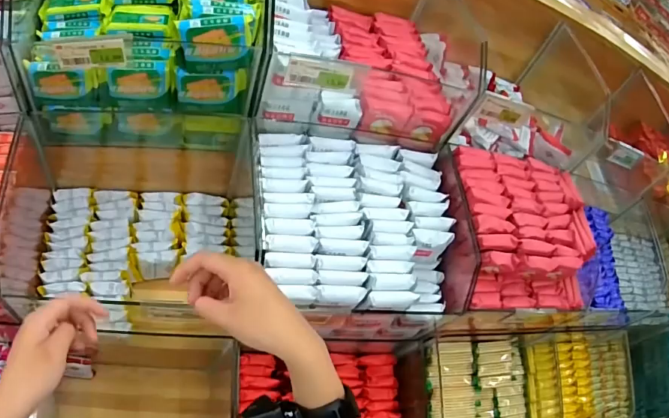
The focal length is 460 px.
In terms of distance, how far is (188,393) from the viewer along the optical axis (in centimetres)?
74.3

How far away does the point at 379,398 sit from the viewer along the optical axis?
2.276 ft

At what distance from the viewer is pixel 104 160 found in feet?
2.210

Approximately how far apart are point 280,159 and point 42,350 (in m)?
0.380

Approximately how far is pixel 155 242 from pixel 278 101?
277 millimetres

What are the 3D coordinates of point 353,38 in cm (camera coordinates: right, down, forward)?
(4.5, -26.0, 68.4)

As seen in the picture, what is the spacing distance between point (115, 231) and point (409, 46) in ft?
1.791

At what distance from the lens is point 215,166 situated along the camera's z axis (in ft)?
2.410

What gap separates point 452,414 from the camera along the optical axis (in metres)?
0.679

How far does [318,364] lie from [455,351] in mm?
459

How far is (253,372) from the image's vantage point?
639mm

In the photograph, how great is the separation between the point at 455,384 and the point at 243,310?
0.495 m

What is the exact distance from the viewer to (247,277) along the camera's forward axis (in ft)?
1.181

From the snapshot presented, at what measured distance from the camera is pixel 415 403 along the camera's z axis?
701 mm

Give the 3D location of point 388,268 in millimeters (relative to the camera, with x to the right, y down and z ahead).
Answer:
(68, 70, 565)

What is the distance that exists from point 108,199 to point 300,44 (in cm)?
37.3

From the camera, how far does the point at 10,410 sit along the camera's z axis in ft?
0.834

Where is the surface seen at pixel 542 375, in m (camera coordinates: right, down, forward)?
(0.451, 0.302, 0.836)
